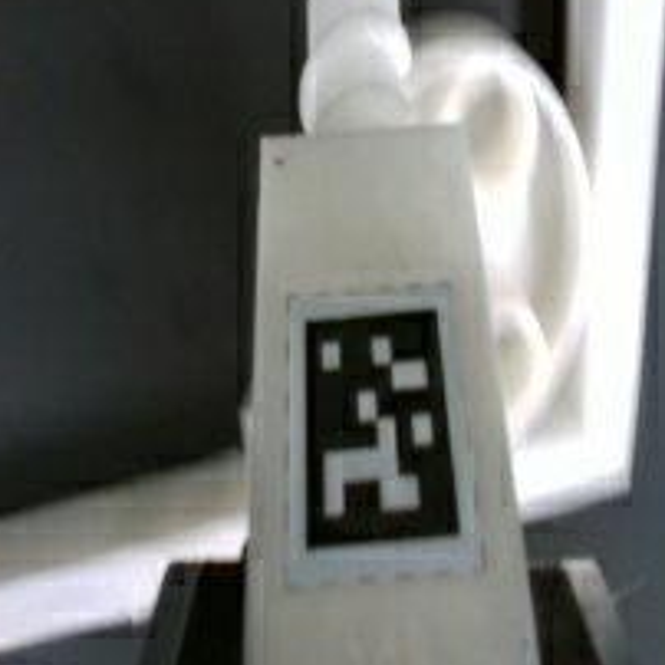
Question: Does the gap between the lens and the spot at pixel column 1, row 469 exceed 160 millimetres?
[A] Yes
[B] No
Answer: [A] Yes

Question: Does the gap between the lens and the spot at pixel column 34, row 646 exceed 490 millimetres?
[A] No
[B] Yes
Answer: [A] No

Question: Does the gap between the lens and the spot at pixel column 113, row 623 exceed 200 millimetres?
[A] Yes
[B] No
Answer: [A] Yes

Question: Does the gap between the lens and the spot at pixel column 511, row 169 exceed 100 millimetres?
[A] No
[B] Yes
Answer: [B] Yes

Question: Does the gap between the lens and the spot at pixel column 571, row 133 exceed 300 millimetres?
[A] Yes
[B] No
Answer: [B] No

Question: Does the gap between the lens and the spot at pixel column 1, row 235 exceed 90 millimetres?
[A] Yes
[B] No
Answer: [A] Yes

